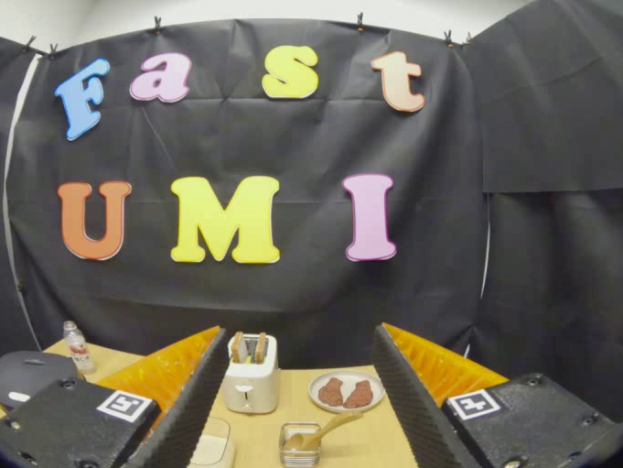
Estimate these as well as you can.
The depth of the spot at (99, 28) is 0.783 m.
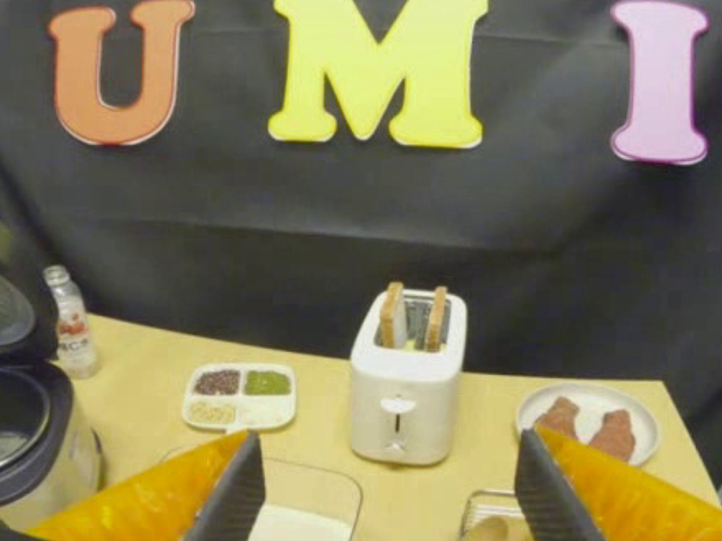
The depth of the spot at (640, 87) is 0.746 m.
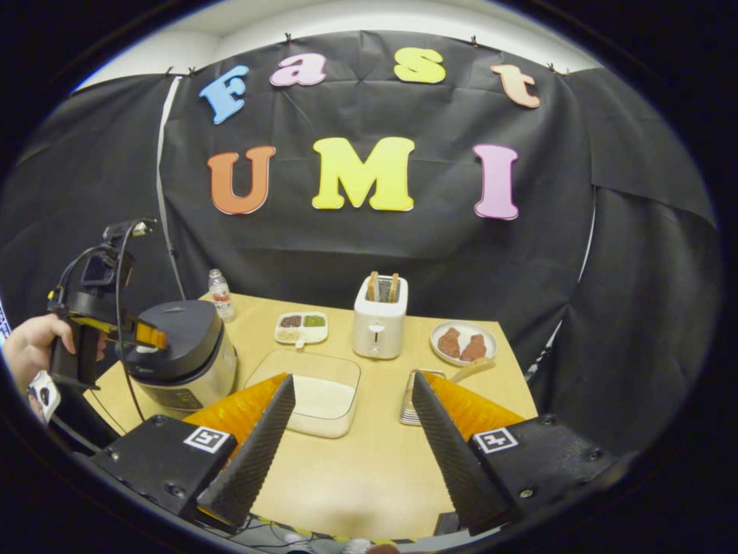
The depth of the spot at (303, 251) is 0.933 m.
